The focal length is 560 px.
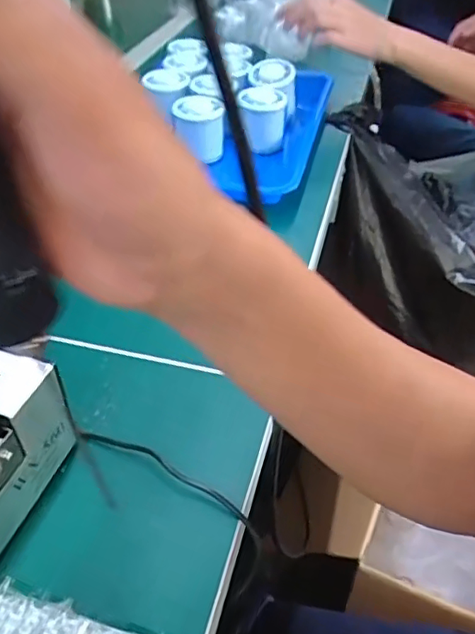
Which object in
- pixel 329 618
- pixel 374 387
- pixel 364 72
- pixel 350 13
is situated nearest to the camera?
pixel 374 387

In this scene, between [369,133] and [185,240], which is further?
[369,133]

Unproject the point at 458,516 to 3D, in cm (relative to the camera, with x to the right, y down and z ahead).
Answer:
(12.0, 10.8, 30.2)

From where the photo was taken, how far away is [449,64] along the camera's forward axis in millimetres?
650

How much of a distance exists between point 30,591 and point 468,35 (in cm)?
105.4

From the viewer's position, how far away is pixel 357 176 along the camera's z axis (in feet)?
2.31

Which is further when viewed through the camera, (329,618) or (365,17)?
(365,17)

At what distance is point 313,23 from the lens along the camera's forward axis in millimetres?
684

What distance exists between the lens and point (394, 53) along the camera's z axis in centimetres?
67.7

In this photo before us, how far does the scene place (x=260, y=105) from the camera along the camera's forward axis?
0.60 meters

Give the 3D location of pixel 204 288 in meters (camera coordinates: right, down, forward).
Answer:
(-0.011, -0.010, 0.193)

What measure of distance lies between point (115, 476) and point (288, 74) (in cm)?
50.9

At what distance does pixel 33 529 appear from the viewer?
1.120 ft

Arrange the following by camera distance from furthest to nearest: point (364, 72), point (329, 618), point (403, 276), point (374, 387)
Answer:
point (364, 72)
point (403, 276)
point (329, 618)
point (374, 387)

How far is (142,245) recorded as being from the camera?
0.17 meters

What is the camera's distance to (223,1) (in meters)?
1.15

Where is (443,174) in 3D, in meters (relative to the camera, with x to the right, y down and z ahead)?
(0.399, -0.276, 1.066)

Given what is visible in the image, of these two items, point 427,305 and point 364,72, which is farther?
point 364,72

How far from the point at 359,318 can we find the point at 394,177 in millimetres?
504

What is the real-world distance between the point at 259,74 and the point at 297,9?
94 millimetres

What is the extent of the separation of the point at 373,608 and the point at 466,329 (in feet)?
1.20

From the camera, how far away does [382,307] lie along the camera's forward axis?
2.582 ft

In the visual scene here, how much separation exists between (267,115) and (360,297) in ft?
0.96
